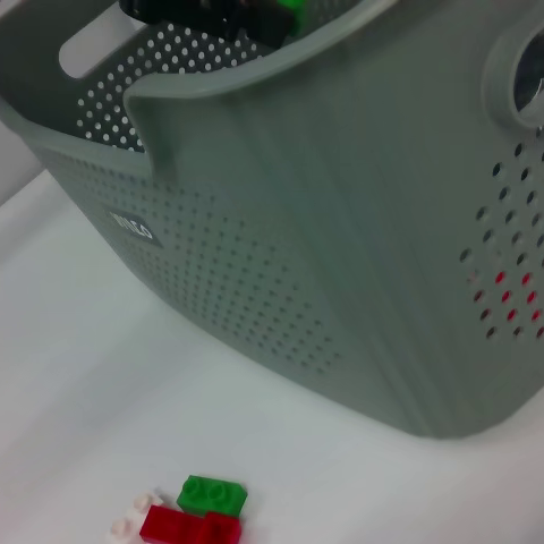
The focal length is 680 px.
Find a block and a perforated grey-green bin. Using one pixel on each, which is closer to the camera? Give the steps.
Block: at (204, 495), depth ~ 33.3 cm
Perforated grey-green bin: at (342, 198), depth ~ 20.4 cm
Depths: 20.4 < 33.3
Closer to the camera: perforated grey-green bin
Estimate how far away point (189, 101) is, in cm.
19.5
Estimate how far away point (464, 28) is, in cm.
18.9
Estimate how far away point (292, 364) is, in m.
0.328
